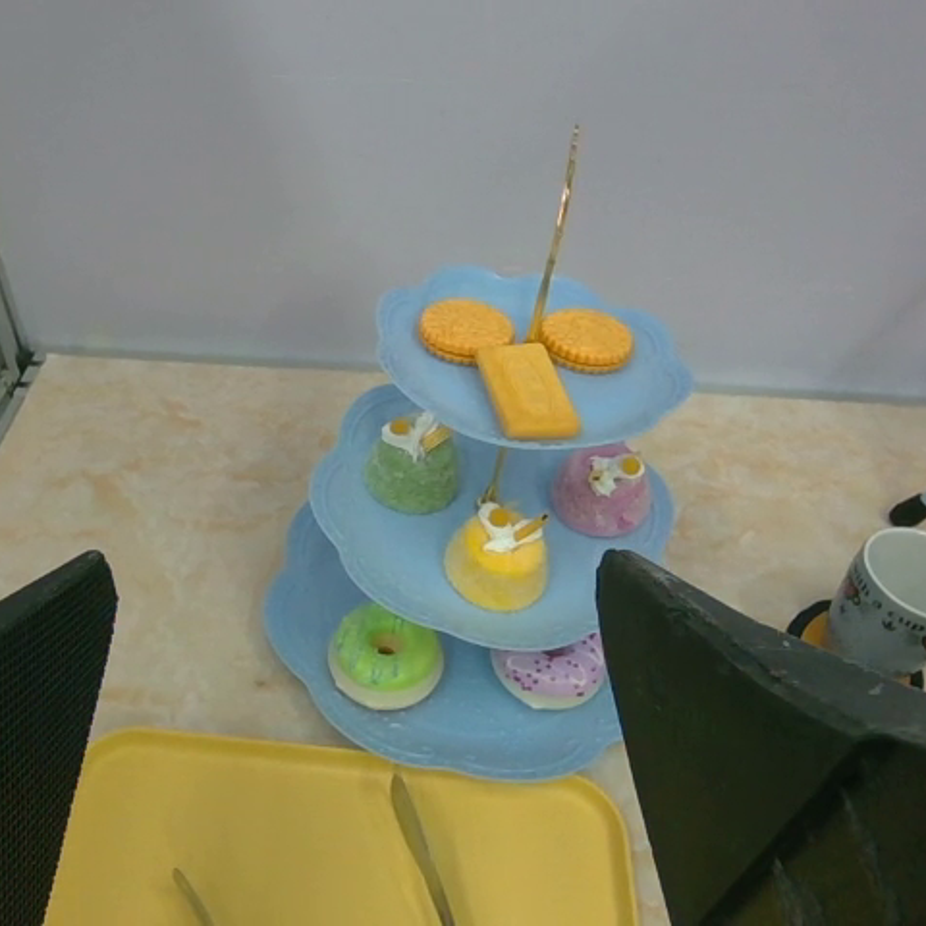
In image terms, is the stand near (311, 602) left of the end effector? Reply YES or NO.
YES.

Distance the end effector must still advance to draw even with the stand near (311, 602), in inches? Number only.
7.9

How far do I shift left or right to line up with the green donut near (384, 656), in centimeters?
1.7 to the right

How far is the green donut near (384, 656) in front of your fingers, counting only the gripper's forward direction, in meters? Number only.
0.148

